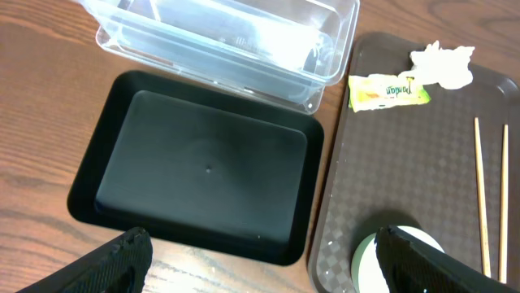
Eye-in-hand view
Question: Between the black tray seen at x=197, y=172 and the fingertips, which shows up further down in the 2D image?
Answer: the fingertips

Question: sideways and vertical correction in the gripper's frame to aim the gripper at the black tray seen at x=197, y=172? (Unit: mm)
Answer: left by 84, then down by 108

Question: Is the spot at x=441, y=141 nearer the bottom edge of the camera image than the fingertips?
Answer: no

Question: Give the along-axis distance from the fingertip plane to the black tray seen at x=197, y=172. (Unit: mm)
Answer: 223

